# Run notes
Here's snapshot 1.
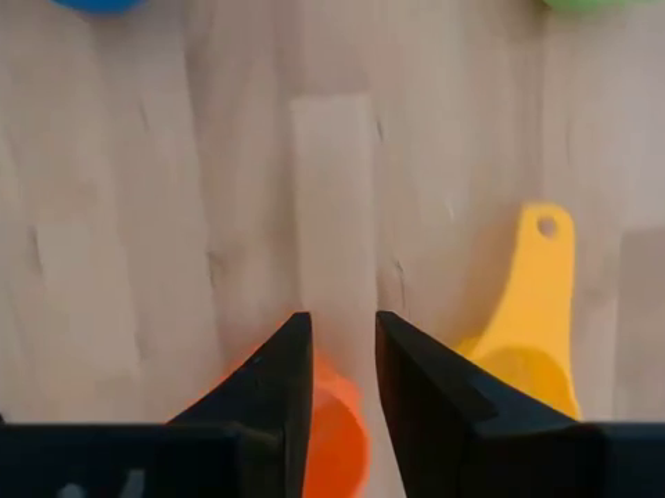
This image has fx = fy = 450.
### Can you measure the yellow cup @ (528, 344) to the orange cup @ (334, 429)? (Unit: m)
0.110 metres

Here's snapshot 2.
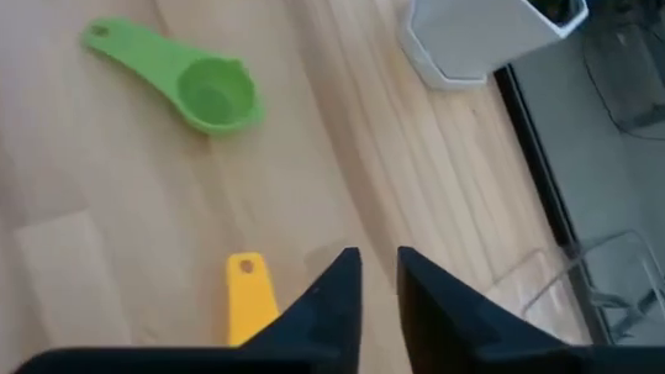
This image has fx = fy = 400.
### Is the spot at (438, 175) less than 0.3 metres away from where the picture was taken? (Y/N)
N

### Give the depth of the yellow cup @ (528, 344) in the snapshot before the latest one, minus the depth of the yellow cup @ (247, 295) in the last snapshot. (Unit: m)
-0.055 metres

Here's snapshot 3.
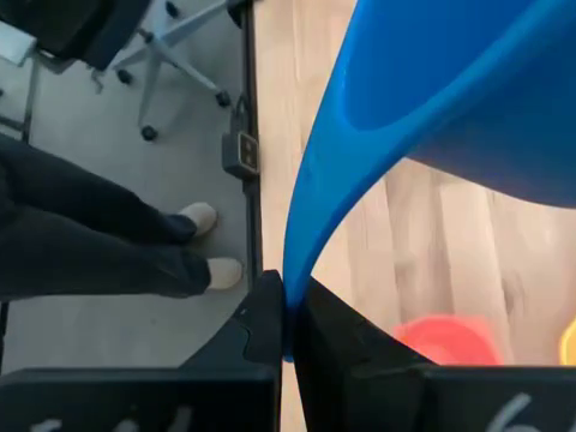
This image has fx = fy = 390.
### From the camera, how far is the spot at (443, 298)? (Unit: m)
0.391 metres

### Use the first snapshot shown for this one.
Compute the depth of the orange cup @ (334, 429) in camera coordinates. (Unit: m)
0.242 metres

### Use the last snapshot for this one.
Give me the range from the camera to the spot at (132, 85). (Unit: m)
1.789 metres

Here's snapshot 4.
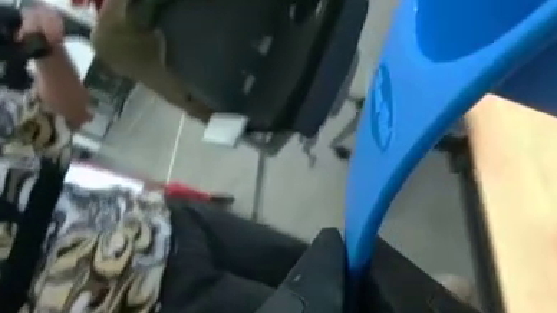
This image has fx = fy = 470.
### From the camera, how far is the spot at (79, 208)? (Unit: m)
0.744 metres

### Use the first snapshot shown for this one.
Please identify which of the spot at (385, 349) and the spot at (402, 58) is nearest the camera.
the spot at (385, 349)

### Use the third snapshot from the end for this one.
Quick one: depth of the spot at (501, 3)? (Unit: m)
0.344 metres

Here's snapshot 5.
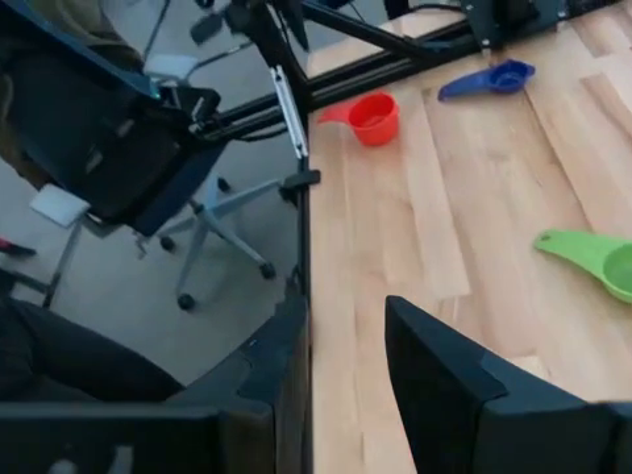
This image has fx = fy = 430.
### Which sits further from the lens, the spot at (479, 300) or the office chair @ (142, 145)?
the office chair @ (142, 145)

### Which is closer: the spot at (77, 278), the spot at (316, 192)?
the spot at (316, 192)

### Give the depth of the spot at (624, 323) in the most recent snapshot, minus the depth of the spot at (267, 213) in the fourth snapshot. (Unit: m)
-2.010 metres

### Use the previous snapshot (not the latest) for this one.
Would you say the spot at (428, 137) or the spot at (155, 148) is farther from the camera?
the spot at (155, 148)

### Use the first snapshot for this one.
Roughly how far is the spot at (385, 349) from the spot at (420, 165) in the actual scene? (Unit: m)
0.168 metres

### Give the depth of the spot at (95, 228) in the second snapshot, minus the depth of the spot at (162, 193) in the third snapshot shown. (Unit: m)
-1.322 metres

